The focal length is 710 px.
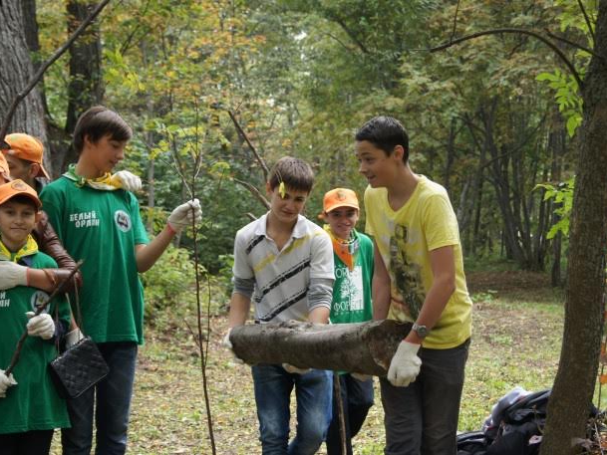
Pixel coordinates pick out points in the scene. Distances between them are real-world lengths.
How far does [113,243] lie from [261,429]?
1111mm

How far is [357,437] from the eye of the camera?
562 centimetres

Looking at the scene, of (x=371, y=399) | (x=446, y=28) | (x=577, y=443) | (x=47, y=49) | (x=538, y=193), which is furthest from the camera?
(x=538, y=193)

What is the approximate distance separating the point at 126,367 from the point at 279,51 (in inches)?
819

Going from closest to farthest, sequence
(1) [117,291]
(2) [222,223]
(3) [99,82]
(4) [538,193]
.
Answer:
(1) [117,291] → (3) [99,82] → (2) [222,223] → (4) [538,193]

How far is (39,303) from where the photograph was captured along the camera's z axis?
3.03 m

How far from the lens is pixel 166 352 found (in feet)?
30.4

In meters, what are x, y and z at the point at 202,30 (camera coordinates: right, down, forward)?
(-2.24, -4.40, 15.86)

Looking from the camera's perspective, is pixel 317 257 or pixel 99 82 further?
pixel 99 82

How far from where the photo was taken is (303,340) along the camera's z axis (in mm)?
2629

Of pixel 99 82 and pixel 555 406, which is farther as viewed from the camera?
pixel 99 82

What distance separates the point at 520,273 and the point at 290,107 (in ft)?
31.3

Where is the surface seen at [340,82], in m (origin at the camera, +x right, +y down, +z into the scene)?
(0.94, -3.71, 18.12)

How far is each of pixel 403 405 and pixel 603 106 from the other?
4.73 feet

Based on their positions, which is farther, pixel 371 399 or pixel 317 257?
pixel 371 399

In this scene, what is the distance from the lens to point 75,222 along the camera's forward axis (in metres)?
3.26

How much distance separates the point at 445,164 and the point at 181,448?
1519 centimetres

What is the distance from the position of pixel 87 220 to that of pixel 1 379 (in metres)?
0.80

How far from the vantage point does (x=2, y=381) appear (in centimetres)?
283

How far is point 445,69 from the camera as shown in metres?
15.4

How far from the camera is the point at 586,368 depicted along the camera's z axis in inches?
103

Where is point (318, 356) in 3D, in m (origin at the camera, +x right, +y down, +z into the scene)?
(0.05, 0.47, 2.57)

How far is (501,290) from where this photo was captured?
676 inches
